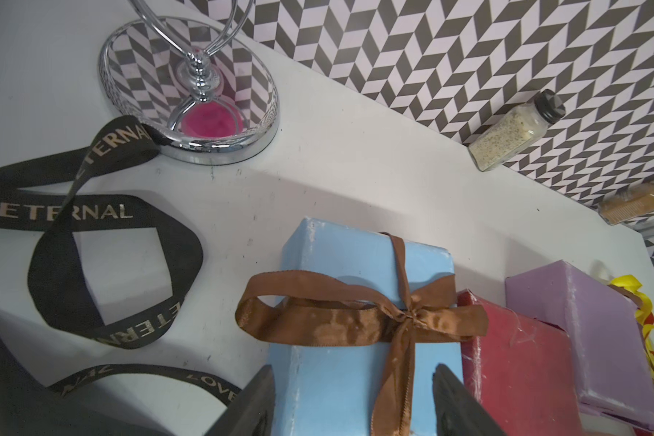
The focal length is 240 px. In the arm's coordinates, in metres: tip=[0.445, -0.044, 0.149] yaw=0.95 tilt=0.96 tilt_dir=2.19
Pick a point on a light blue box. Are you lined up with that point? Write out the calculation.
Light blue box: at (326, 379)
Spot straight below the gripper: (295, 358)
Offset right in the image: about 0.019 m
Offset up in the image: about -0.011 m
Image right, in the arm's axes = (cos(yaw), sin(yaw)) = (cos(0.95), sin(0.95)) = (0.582, 0.813)
Image up, in the arm's axes = (-sin(yaw), cos(yaw)) = (-0.813, 0.582)
Move = offset right * image right + offset up * image up = 0.019 * (0.582, 0.813) + (-0.011) * (-0.813, 0.582) = (0.020, 0.009) m
Goal = tip + move = (0.445, -0.044) + (0.020, 0.009) = (0.465, -0.035) m
Distance to move = sqrt(0.020^2 + 0.009^2) = 0.022 m
Lined up (within 0.02 m)? 0.022 >= 0.02, so no
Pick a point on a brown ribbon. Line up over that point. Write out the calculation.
Brown ribbon: at (329, 312)
Spot straight below the gripper: (295, 358)
Offset right in the image: about 0.017 m
Offset up in the image: about 0.023 m
Image right, in the arm's axes = (cos(yaw), sin(yaw)) = (cos(0.95), sin(0.95)) = (0.582, 0.813)
Image up, in the arm's axes = (-sin(yaw), cos(yaw)) = (-0.813, 0.582)
Move = offset right * image right + offset up * image up = 0.017 * (0.582, 0.813) + 0.023 * (-0.813, 0.582) = (-0.009, 0.027) m
Goal = tip + move = (0.445, -0.044) + (-0.009, 0.027) = (0.436, -0.017) m
Distance to move = sqrt((-0.009)^2 + 0.027^2) = 0.028 m
Lined up to begin with (within 0.02 m)? 0.028 >= 0.02, so no
